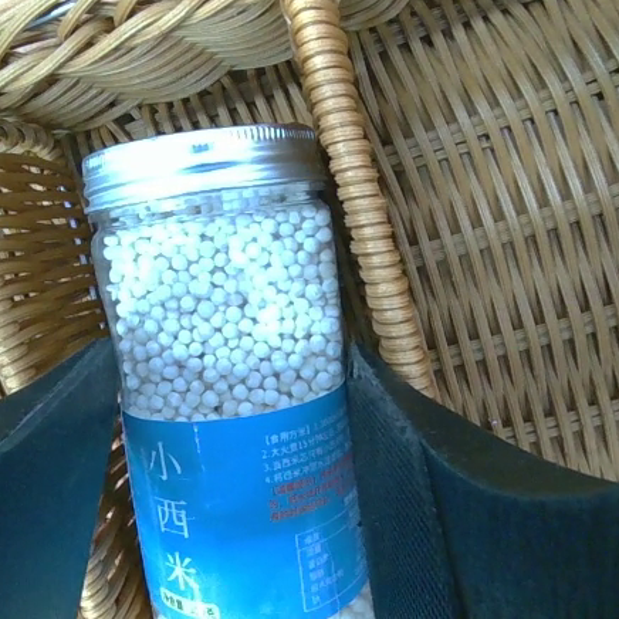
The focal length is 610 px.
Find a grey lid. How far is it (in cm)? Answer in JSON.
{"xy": [202, 161], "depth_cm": 12.2}
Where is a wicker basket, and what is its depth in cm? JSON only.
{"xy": [578, 97], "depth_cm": 15.6}
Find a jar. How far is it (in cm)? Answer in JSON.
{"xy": [215, 257], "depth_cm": 12.4}
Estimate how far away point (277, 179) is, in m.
0.125
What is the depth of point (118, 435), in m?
0.154
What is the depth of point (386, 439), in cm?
9.5
